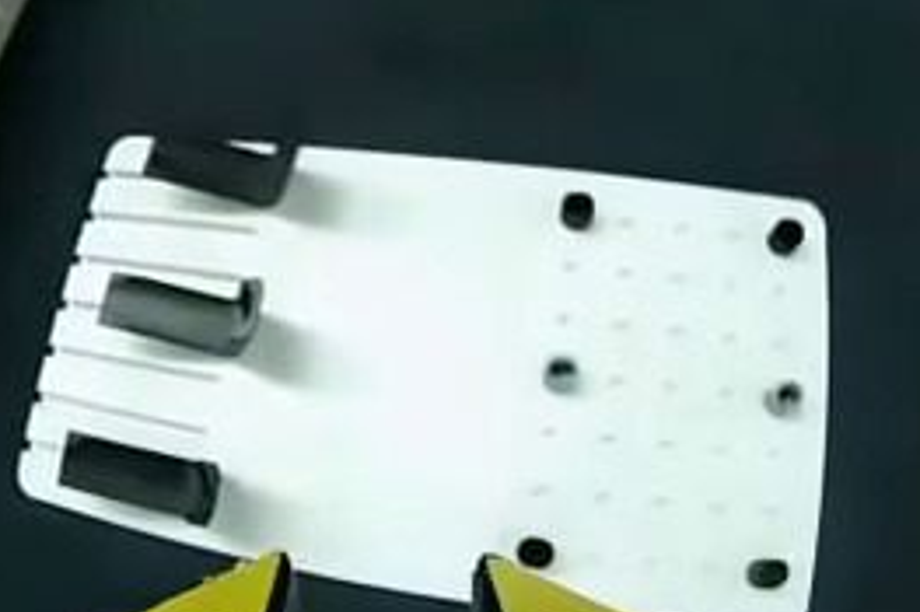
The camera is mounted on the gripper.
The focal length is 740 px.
[request] Estimate the distance between the camera and the board @ (439, 372).
[reply] 10.0 in
[request] the board @ (439, 372) how wide
[reply] 6.3 in
